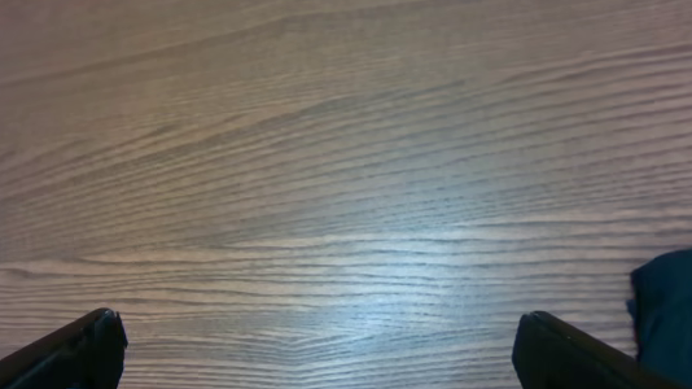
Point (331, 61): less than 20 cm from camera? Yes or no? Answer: No.
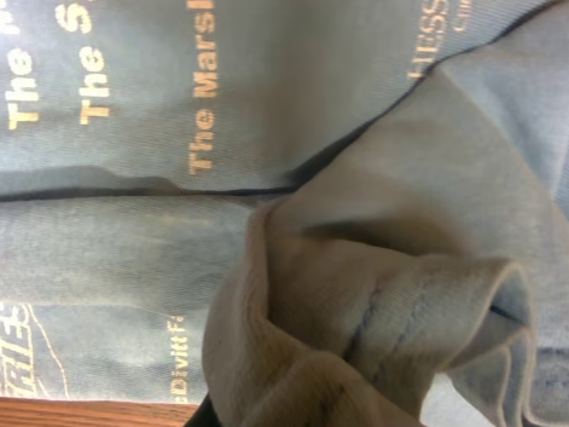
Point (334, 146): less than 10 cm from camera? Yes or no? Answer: No.
